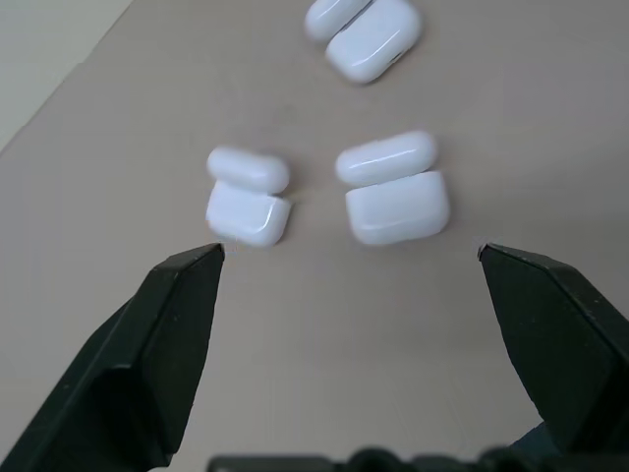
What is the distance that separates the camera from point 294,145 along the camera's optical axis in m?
0.223

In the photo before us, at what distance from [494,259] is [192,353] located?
0.074 metres

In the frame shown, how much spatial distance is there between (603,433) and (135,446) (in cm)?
7.7

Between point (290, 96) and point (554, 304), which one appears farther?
point (290, 96)

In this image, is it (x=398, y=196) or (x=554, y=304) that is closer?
(x=554, y=304)

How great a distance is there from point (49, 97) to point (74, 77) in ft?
0.099

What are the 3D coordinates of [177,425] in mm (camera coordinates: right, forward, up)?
(-25, 70, -34)

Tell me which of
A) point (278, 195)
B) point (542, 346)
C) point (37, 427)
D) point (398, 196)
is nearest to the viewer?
point (37, 427)

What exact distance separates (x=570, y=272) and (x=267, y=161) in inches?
6.04

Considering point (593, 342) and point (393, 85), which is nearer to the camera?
point (593, 342)

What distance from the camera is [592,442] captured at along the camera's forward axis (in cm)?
6.3

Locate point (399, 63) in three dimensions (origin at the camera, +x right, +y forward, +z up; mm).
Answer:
(46, 205, 93)

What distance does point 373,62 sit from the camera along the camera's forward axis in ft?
0.635

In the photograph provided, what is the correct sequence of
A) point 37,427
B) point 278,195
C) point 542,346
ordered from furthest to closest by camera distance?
point 278,195 > point 542,346 > point 37,427

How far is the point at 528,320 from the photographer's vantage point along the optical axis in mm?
80

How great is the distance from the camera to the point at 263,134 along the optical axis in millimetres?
230

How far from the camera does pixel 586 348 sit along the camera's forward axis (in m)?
0.064

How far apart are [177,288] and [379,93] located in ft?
0.569

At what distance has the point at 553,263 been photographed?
0.259ft

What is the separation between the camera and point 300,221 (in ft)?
0.708

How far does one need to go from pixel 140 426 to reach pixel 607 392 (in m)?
0.076

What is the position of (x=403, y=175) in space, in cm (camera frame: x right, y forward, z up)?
(4.1, 17.8, 2.9)

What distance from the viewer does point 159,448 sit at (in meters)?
0.067
